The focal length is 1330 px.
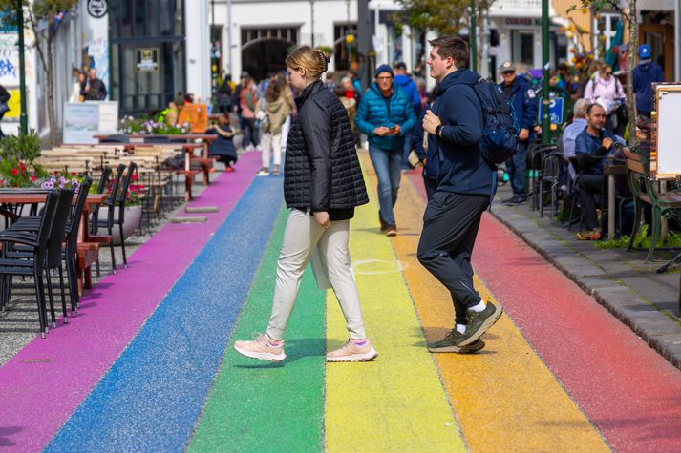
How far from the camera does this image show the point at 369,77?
198 feet

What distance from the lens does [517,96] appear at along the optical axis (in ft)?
60.3

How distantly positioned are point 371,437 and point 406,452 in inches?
12.7

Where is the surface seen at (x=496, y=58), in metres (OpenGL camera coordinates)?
(6.63, 7.16, -56.66)

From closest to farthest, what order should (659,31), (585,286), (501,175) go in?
(585,286)
(501,175)
(659,31)

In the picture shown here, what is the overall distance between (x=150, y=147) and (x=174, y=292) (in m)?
8.49

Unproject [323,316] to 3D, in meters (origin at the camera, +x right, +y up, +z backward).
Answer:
(-0.13, -0.67, -9.97)

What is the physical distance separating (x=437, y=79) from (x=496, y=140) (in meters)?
0.61

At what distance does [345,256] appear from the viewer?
26.3ft

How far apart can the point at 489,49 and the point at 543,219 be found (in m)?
25.8

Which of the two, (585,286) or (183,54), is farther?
(183,54)

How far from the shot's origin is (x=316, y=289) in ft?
37.4

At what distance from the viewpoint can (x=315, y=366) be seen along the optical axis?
316 inches

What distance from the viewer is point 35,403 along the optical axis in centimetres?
720

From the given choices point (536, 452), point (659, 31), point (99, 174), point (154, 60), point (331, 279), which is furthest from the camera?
point (154, 60)

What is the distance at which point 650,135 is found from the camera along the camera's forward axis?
37.2 feet

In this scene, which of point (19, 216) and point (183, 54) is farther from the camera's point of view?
point (183, 54)

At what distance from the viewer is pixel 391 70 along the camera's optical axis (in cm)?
1475

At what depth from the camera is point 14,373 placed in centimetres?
804

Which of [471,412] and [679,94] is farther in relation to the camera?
[679,94]

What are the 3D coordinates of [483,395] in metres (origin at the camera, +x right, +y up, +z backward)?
(0.77, -0.91, -7.17)

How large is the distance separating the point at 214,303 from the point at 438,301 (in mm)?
1779

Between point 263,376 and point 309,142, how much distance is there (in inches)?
54.8
